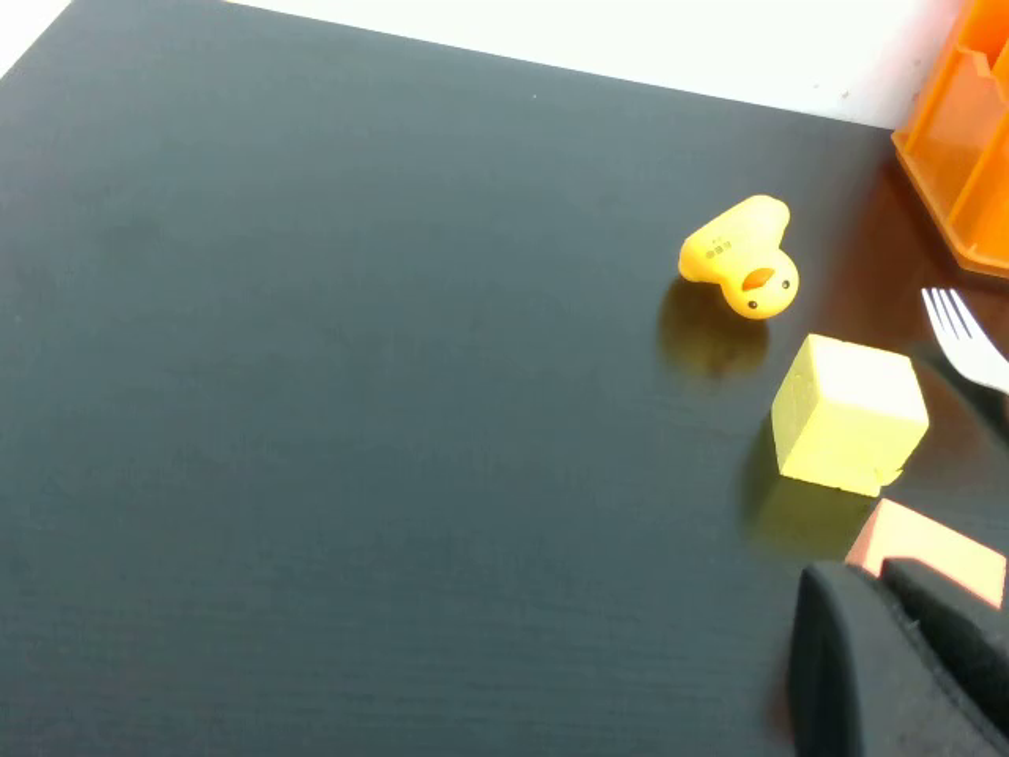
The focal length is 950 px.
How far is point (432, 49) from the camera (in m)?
0.561
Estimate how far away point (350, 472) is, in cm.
29.5
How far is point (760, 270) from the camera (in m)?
0.386
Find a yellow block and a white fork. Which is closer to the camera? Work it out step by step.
Yellow block: at (848, 417), depth ≈ 31.3 cm
White fork: at (965, 343), depth ≈ 42.3 cm
Depths: 31.3 < 42.3
Answer: yellow block
